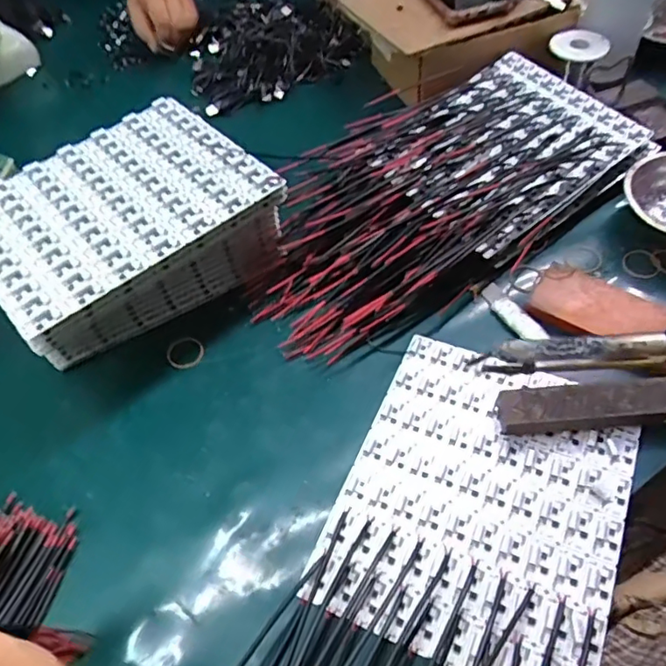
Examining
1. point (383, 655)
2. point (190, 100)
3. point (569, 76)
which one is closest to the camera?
point (383, 655)

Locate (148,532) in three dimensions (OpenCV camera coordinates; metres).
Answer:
(-0.141, 0.153, 0.431)

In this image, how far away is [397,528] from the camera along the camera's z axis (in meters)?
0.412

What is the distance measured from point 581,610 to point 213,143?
485 millimetres

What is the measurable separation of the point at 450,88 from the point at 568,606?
0.538 meters

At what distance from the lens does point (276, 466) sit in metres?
0.449

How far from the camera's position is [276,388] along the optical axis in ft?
1.611

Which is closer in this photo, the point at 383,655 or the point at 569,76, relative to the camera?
the point at 383,655

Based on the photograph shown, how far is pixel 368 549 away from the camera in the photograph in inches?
15.98

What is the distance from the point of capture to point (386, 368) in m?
0.506

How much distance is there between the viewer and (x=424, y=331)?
522 millimetres

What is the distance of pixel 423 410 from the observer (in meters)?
0.470

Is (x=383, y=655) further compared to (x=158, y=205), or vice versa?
(x=158, y=205)

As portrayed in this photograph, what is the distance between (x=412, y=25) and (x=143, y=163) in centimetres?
38.7

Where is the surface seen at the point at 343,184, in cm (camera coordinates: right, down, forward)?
(1.1, -14.7, 56.6)

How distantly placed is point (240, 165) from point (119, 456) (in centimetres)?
27.4

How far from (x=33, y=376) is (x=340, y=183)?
344 millimetres

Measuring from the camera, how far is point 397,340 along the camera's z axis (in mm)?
519

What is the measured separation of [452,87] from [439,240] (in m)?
0.224

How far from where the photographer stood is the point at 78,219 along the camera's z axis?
1.612 ft

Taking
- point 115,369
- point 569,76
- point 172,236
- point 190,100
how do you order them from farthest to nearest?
point 190,100, point 569,76, point 115,369, point 172,236

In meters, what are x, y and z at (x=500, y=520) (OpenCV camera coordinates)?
(0.122, 0.137, 0.409)

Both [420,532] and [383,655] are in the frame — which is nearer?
[383,655]
